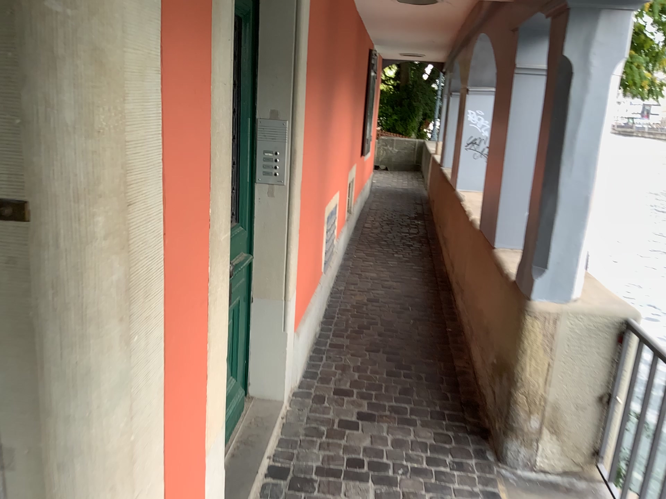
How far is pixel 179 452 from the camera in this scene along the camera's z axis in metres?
1.23

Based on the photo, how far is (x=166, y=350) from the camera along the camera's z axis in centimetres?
110

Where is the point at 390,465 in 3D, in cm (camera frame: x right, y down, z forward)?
(26, 90, 231)

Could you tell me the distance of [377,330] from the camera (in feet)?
12.0

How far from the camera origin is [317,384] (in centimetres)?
293

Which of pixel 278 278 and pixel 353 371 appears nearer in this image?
pixel 278 278

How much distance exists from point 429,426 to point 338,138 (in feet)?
7.03

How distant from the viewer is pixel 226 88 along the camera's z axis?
136 cm

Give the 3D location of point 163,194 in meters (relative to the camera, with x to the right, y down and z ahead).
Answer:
(-0.30, -0.10, 1.02)

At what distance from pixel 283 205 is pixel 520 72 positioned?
143cm

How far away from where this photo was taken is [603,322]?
2.21 metres

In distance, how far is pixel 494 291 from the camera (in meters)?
2.75

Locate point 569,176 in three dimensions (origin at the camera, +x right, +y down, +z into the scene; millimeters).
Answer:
(925, -279, 2115)

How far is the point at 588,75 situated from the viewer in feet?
6.63

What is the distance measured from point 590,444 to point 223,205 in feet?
6.33

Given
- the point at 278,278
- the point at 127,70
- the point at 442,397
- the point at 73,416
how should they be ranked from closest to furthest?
the point at 127,70, the point at 73,416, the point at 278,278, the point at 442,397

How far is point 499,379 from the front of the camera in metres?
2.49

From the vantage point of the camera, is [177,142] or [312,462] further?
[312,462]

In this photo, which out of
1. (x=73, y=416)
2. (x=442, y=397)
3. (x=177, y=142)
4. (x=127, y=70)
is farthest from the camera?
(x=442, y=397)

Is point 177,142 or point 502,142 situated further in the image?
point 502,142

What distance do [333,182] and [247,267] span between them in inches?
65.2

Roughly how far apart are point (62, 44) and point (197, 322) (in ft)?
2.25

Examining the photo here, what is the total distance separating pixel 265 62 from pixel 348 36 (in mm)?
1782
